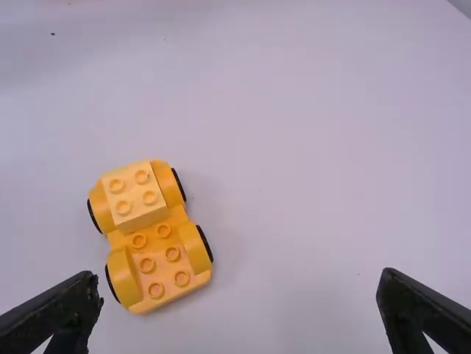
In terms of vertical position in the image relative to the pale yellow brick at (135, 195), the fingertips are further down.
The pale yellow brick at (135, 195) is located 10.5 cm from the end effector's fingertips.
